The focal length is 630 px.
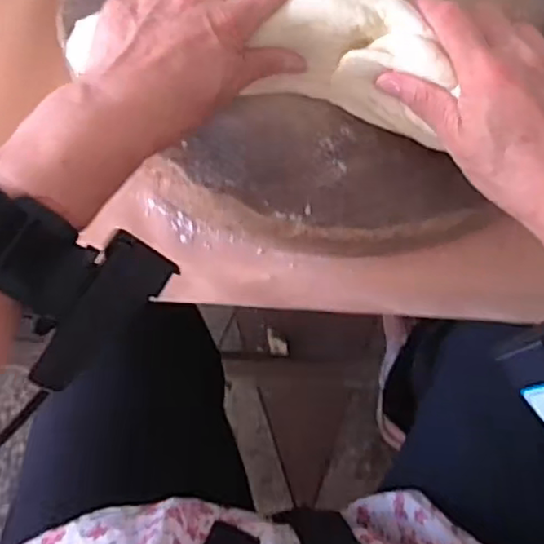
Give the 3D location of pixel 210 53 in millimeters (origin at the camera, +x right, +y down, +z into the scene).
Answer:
(-30, -108, 292)

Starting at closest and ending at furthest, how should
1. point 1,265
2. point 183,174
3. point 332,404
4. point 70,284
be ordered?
point 1,265, point 70,284, point 183,174, point 332,404

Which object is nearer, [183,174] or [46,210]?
[46,210]

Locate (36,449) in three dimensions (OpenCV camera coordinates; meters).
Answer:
(-0.176, 0.124, 0.525)

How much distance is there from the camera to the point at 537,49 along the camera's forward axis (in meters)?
0.295

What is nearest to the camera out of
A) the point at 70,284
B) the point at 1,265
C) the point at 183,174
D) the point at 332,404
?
the point at 1,265

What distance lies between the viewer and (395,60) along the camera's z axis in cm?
31.2

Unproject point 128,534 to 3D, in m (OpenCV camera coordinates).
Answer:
(-0.081, 0.142, 0.411)

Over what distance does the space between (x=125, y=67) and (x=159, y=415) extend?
35.7 centimetres

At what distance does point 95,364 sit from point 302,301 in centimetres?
22.0

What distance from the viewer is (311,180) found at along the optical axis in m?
0.348

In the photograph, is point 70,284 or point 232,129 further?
point 232,129

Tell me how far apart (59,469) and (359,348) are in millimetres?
643

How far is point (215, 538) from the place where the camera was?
420mm

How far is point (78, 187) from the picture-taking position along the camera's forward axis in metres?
0.270

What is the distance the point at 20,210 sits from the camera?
0.254 metres

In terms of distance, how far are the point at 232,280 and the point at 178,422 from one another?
0.772 feet

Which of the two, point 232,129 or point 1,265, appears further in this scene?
point 232,129

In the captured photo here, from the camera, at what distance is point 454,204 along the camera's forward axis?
0.340 meters

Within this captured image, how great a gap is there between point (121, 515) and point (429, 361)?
277mm

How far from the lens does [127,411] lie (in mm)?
561

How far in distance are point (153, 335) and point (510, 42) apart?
389 millimetres

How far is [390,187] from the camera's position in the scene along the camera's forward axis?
347 mm
